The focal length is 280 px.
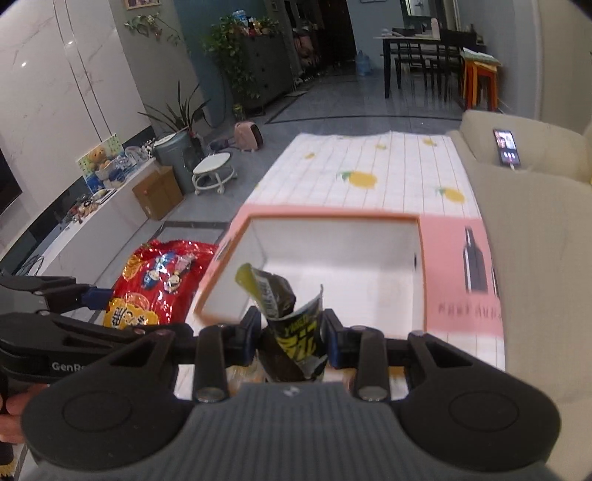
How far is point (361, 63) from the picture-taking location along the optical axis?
3735 mm

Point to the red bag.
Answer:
(159, 274)

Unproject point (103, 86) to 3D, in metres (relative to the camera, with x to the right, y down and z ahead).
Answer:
(-1.313, -1.143, 1.343)

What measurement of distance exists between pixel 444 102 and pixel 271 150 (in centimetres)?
201.9

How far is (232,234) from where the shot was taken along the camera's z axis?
64.6cm

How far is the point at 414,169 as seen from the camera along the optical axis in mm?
695

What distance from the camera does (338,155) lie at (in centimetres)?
83.8

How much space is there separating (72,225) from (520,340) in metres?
1.95

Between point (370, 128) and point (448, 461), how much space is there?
91.99 inches

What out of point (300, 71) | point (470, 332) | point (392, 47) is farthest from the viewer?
point (300, 71)

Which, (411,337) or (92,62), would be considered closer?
(411,337)

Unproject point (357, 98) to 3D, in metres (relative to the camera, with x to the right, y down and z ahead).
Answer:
(0.738, -1.728, 2.769)

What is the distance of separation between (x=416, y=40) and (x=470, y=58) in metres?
0.81

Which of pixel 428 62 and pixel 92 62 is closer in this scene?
pixel 92 62

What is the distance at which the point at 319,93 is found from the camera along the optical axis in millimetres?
3246

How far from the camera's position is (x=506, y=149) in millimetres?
641

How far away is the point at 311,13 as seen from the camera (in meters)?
4.08

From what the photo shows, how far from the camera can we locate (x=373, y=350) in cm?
8.1
